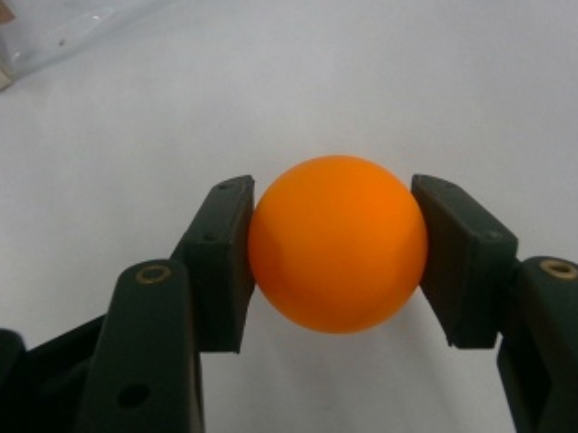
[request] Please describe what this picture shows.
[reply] The picture shows a black two-jaw gripper holding a smooth orange ball above a plain white surface.
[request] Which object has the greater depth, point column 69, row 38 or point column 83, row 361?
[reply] point column 69, row 38
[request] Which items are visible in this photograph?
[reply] An orange ball, a pair of black gripper jaws, a white surface and some clear plastic at the upper left are visible.
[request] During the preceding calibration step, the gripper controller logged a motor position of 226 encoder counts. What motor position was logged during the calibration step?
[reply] 226 encoder counts
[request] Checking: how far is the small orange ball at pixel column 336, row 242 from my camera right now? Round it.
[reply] 8 cm
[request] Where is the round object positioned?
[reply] Between the two jaws
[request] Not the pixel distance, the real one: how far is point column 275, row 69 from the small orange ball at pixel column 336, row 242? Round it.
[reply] 10 cm
